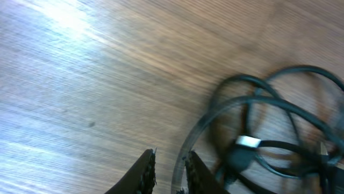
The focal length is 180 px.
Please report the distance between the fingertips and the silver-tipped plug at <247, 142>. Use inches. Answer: About 3.8 inches.
